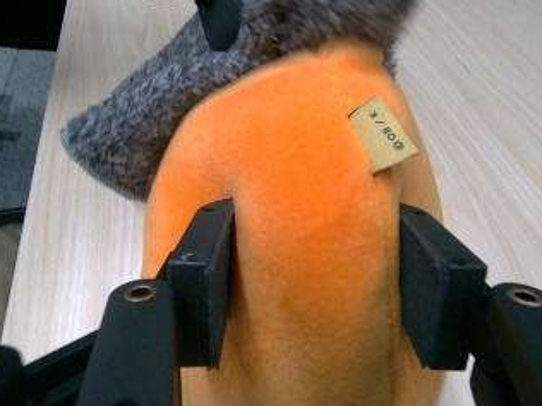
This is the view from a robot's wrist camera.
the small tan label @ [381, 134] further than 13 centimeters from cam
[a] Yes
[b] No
b
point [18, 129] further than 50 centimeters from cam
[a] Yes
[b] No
a
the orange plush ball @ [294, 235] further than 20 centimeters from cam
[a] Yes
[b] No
b
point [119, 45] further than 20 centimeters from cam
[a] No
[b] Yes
b
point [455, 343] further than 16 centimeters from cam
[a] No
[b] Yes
a
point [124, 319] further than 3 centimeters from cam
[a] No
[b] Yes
b
